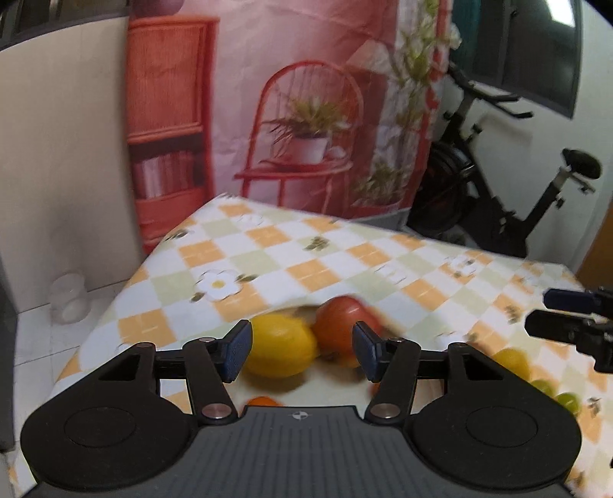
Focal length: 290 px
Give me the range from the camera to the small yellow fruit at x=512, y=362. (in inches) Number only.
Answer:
8.5
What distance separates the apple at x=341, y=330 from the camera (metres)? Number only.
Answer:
0.236
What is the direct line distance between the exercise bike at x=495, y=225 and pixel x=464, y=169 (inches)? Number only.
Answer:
12.1
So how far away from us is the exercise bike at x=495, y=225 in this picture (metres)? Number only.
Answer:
1.067
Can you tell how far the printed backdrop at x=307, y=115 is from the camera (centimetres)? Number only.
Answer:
77.8
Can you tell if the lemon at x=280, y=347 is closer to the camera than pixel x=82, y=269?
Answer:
yes
